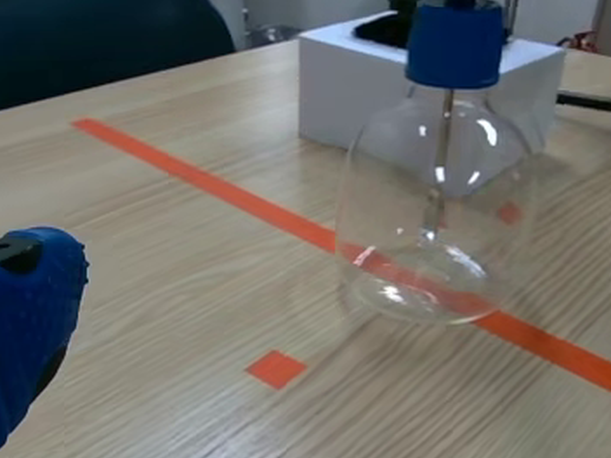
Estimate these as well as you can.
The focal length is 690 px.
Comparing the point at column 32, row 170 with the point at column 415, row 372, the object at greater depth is the point at column 32, row 170.
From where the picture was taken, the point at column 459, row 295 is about 31 centimetres away.
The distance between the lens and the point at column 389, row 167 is 29 centimetres.
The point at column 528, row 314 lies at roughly 34 centimetres from the camera.
